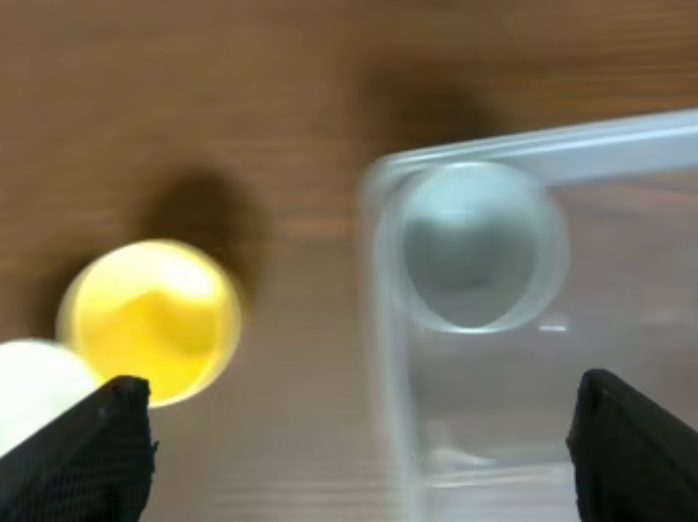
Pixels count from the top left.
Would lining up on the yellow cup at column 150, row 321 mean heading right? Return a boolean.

false

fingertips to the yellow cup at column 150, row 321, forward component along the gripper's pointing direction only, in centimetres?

around 23.1 cm

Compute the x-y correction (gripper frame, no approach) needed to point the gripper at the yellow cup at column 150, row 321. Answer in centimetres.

left by 11.4 cm, then down by 17.1 cm

